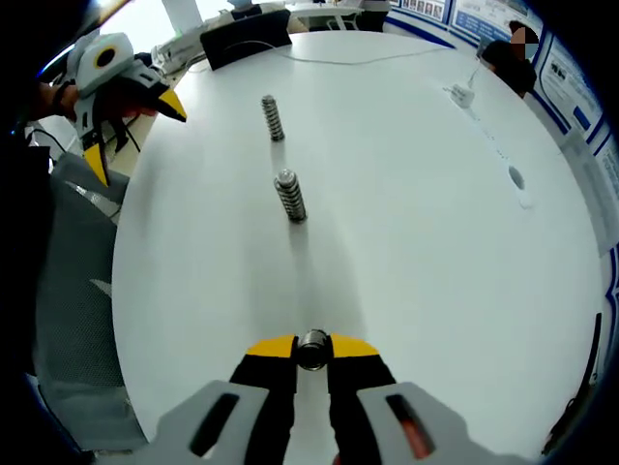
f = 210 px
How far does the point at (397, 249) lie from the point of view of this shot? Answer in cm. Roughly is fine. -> 16cm
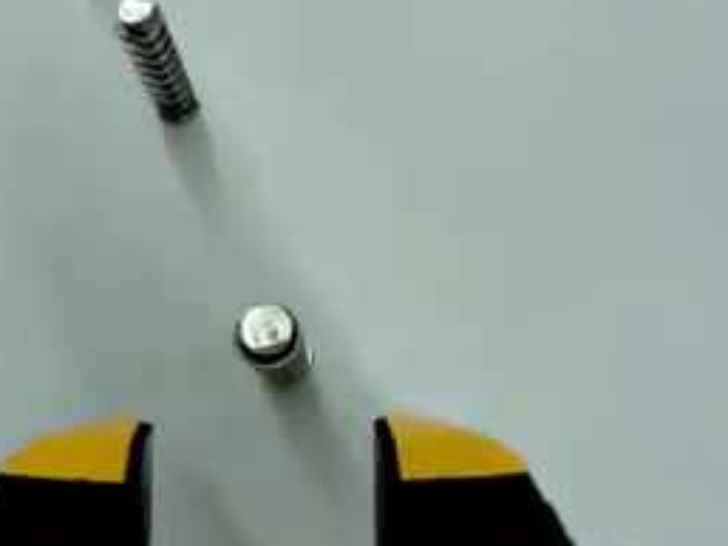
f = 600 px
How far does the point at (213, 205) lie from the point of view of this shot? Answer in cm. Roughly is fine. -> 20cm
